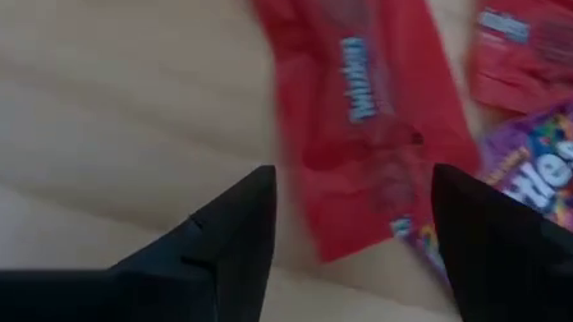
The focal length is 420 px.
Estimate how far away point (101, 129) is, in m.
0.11
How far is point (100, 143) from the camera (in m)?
0.11
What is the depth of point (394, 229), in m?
0.12
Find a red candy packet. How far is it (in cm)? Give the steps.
Location: (368, 105)
Endpoints: (275, 81), (438, 36)
Apparent size = √((438 - 275)² + (81 - 36)²) = 169 px
Physical size ≈ 5.5 cm
Depth = focal length · physical size / apparent size = 420 · 5.5 / 169 = 13.7 cm
